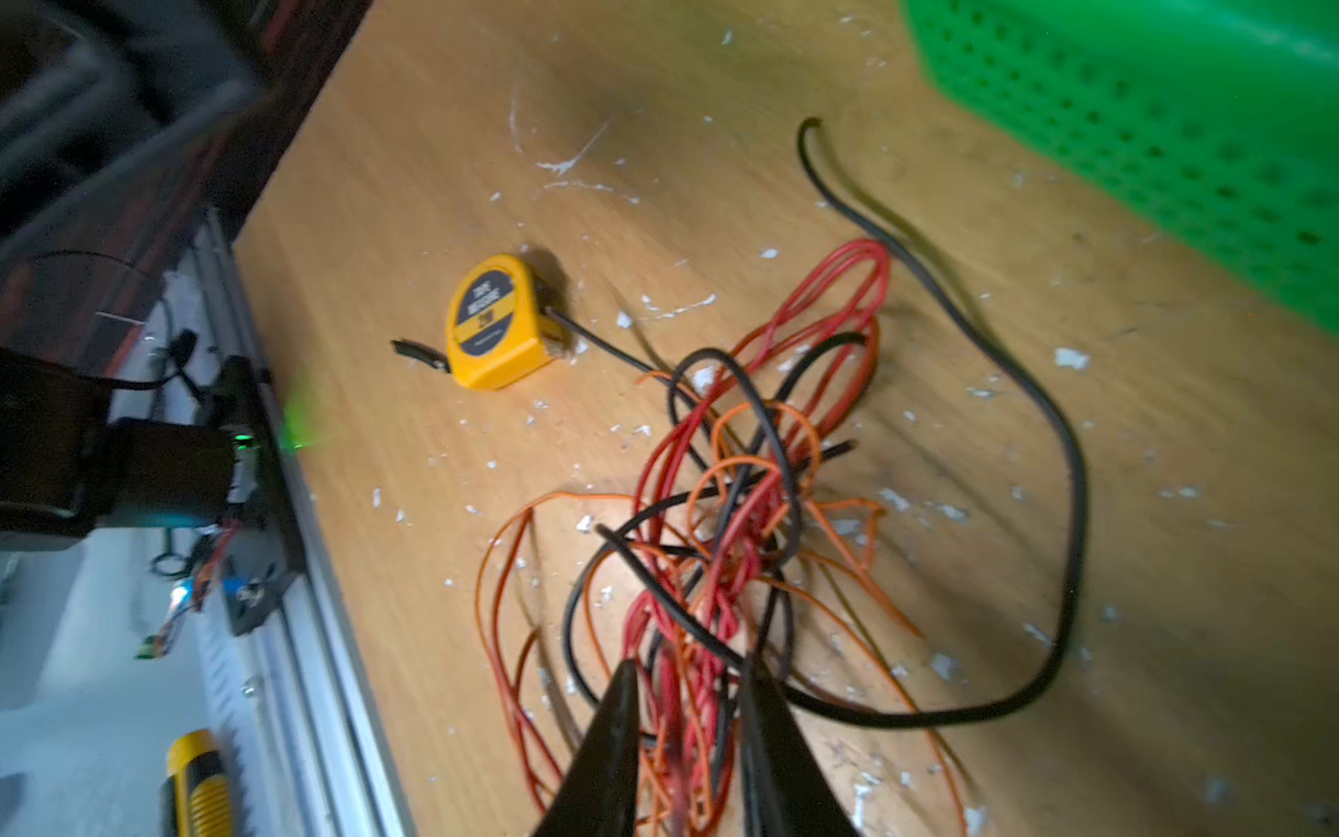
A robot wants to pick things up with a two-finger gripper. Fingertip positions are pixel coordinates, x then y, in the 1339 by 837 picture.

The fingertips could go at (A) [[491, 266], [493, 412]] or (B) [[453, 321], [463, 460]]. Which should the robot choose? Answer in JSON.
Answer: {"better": "A", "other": "misses"}

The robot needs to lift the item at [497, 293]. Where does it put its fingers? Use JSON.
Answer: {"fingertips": [[518, 250], [534, 393]]}

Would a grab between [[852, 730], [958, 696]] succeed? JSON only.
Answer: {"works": false, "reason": "finger_hits_object"}

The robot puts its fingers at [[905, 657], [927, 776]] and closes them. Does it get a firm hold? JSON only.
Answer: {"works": true}

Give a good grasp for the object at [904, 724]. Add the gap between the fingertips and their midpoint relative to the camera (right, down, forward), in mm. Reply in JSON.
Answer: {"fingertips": [[909, 662], [919, 770]], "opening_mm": 26, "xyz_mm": [66, 81, 133]}

